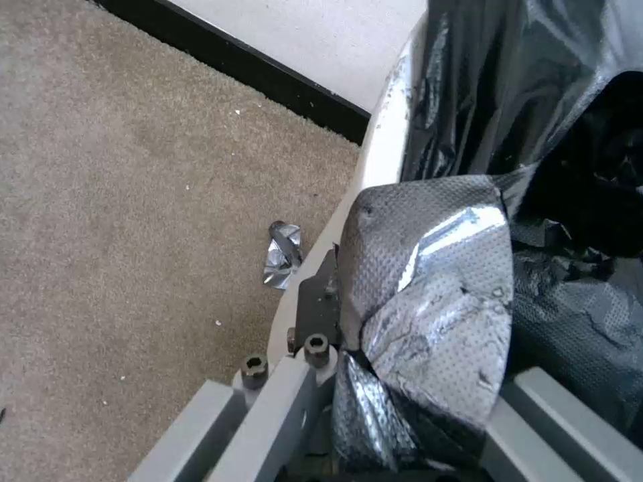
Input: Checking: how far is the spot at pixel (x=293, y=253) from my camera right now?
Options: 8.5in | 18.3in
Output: 18.3in
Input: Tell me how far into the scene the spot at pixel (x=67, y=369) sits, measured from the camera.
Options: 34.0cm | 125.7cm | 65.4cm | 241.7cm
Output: 34.0cm
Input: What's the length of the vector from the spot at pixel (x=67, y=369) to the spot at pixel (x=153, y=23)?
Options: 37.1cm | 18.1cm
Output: 37.1cm
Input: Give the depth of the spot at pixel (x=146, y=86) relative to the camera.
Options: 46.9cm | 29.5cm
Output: 46.9cm
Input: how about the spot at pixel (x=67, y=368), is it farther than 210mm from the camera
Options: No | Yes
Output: Yes
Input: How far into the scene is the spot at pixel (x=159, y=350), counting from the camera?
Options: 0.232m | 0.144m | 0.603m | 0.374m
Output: 0.374m
